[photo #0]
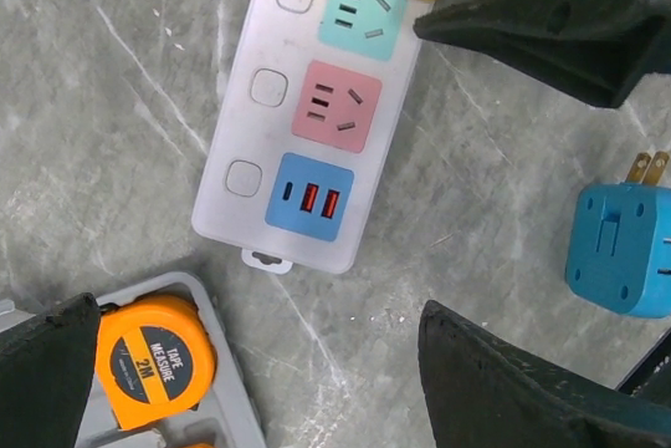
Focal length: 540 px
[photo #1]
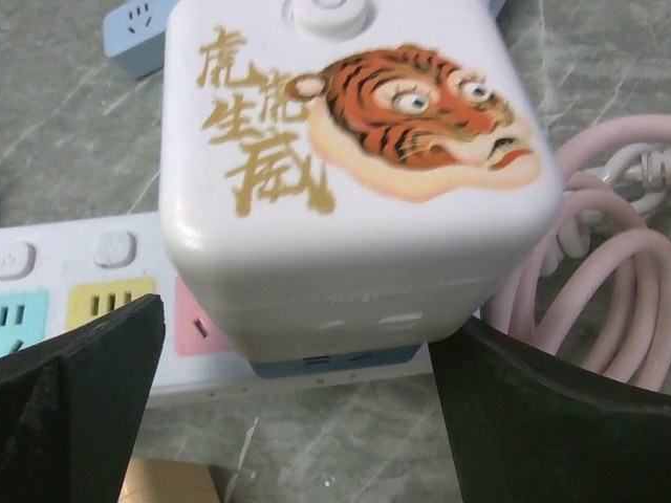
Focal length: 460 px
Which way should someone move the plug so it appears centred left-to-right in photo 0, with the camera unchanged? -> left
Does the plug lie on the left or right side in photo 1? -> left
